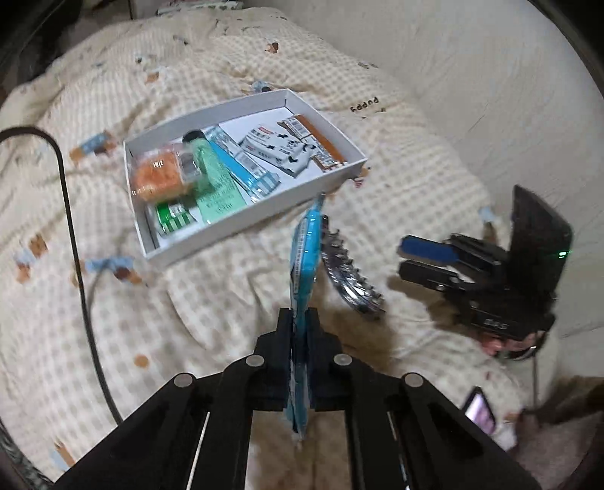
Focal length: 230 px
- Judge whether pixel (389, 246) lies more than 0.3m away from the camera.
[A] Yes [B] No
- B
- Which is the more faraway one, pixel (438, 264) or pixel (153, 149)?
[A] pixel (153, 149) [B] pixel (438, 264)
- A
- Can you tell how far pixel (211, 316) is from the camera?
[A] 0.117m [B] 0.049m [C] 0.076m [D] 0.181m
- D
